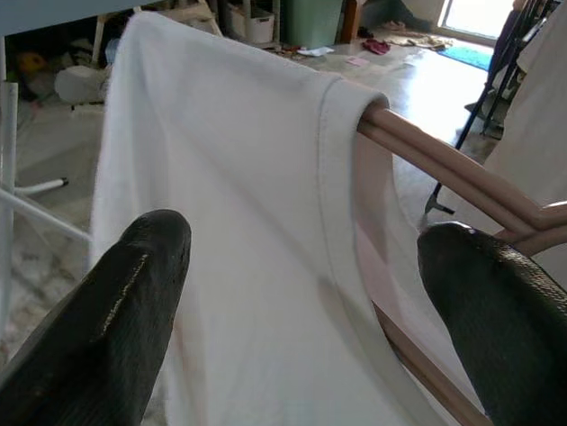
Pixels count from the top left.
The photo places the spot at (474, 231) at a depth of 3.5 inches.
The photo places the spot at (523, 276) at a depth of 2.7 inches.
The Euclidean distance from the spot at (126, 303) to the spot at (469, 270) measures 2.8 inches.
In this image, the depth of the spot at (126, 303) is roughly 2.5 inches.
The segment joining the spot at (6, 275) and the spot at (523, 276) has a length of 38.3 inches.
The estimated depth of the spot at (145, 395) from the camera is 2.9 inches.
